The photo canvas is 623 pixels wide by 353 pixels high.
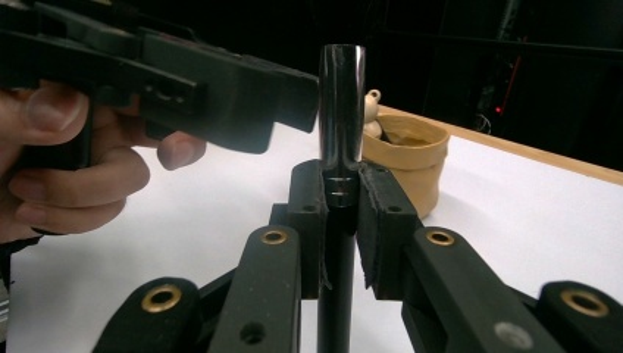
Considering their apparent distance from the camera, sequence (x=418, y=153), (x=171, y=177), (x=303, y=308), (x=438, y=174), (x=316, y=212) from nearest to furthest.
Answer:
(x=316, y=212)
(x=303, y=308)
(x=418, y=153)
(x=438, y=174)
(x=171, y=177)

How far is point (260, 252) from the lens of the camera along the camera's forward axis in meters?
0.066

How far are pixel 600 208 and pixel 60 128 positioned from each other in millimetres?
404

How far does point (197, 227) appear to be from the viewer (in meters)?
0.273

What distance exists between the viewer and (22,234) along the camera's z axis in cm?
16.0

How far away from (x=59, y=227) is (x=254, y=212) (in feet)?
0.525

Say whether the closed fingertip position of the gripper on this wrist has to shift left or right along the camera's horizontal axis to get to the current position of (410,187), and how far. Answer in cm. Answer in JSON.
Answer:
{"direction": "right", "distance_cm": 6.9}

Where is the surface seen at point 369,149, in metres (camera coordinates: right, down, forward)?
(0.047, -0.022, 0.251)

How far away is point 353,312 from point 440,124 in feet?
1.441

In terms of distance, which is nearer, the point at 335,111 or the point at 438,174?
the point at 335,111

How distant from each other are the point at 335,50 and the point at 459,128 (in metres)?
0.523

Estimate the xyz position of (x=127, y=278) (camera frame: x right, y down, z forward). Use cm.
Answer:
(-12.9, 7.1, 22.3)

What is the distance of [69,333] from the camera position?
0.611ft

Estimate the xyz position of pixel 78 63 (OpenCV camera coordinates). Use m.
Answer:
(-0.062, -0.030, 0.084)

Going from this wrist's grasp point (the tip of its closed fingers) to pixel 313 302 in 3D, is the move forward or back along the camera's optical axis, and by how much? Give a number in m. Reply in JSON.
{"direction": "forward", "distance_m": 0.091}

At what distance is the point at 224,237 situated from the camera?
0.262 m

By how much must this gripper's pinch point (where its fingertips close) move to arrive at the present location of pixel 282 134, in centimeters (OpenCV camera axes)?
(-4.8, -7.0, 34.8)

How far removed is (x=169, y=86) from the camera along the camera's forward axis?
89 millimetres

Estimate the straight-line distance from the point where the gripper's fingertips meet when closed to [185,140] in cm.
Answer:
7.6

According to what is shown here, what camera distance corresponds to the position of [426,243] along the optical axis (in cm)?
6.8

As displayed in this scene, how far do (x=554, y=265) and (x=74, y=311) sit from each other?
328mm

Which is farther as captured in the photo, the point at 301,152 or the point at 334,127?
the point at 301,152

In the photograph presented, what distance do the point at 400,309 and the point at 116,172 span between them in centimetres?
17.8

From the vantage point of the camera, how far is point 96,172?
14.7cm

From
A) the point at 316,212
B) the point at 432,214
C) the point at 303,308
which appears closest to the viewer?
the point at 316,212

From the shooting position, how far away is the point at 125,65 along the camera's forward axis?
87mm

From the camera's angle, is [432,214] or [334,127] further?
[432,214]
